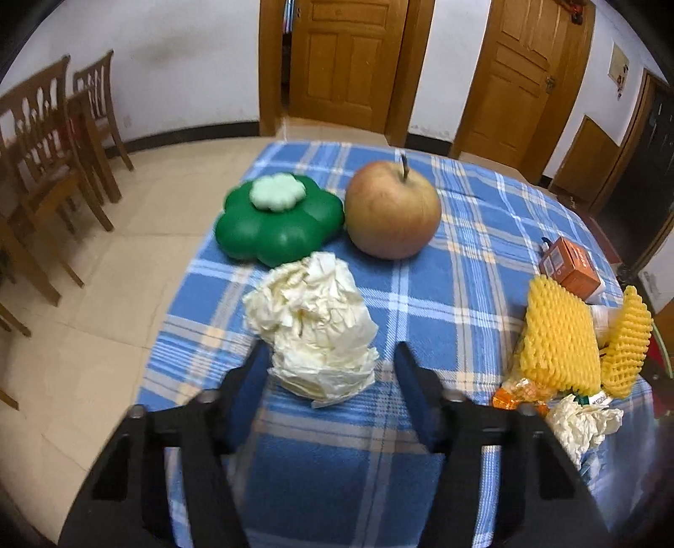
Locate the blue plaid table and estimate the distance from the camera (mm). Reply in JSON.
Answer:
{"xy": [455, 274], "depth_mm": 183}

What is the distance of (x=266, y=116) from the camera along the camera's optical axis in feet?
4.673

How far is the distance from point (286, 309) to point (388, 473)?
96 millimetres

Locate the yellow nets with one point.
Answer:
(560, 333)

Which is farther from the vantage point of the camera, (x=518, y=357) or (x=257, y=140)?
(x=257, y=140)

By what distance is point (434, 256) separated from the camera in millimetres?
192

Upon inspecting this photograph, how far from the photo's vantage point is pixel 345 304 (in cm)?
10.2

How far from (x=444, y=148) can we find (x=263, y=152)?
1.744 metres

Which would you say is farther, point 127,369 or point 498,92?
point 498,92

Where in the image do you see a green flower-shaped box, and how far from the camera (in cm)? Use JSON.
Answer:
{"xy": [278, 219], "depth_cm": 16.2}

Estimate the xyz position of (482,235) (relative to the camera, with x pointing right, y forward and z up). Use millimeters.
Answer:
(142, 217, 42)

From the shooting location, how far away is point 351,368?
9.8cm

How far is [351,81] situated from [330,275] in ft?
6.375

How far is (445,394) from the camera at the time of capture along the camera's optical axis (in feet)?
0.251

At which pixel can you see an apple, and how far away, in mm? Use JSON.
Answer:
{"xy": [392, 211], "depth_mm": 144}

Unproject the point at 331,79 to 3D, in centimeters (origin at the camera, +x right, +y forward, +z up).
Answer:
(-1.9, 146.9, 144.5)

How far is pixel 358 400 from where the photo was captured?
0.406 ft

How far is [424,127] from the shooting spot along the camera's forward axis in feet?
4.781

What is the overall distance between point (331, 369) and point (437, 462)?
0.082 m

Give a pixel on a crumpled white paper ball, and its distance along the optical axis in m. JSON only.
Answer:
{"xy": [314, 329], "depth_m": 0.102}

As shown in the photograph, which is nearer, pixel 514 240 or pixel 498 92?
pixel 514 240

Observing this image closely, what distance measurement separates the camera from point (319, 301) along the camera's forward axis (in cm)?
10.2
